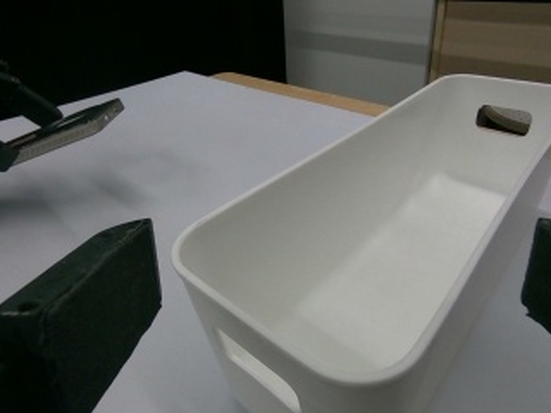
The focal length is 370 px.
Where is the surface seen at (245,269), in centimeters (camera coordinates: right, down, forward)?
(-1.4, 3.1, 18.3)

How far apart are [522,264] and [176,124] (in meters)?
0.436

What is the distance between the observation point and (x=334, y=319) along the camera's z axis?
0.716 feet

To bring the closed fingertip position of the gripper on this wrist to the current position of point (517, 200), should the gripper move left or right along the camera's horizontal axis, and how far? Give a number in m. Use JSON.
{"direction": "right", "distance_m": 0.087}

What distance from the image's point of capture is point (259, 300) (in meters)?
0.199

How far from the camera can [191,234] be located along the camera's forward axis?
0.150 metres

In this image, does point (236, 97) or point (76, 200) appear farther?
point (236, 97)

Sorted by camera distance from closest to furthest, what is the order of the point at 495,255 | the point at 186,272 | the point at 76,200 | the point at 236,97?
the point at 186,272, the point at 495,255, the point at 76,200, the point at 236,97

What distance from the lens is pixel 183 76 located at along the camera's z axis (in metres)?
0.742

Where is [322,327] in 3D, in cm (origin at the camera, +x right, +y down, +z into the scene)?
(2.8, 7.0, 21.5)

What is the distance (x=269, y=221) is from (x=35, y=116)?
29.2 centimetres

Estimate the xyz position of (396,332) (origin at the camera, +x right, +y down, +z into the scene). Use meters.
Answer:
(0.069, 0.072, 0.206)

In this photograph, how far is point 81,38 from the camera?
108.8 cm

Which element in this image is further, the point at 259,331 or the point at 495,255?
the point at 495,255

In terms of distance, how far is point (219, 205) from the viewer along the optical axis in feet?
1.105

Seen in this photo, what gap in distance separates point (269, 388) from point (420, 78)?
1.543 m

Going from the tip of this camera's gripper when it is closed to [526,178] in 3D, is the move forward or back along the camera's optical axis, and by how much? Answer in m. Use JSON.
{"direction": "forward", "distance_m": 0.047}

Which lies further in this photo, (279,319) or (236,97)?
(236,97)

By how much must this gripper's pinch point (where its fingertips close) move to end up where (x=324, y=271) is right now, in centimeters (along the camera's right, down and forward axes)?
(1.4, 3.3, 12.7)

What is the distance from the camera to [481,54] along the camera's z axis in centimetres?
126.8

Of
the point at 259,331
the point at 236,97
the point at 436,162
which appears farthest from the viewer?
the point at 236,97

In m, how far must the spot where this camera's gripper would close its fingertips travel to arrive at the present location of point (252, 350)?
0.047

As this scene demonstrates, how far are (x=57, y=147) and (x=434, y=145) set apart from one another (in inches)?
12.01

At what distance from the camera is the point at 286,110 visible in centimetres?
52.5

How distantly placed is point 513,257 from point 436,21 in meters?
1.370

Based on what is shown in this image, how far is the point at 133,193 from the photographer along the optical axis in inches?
14.52

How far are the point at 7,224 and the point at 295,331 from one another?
282 millimetres
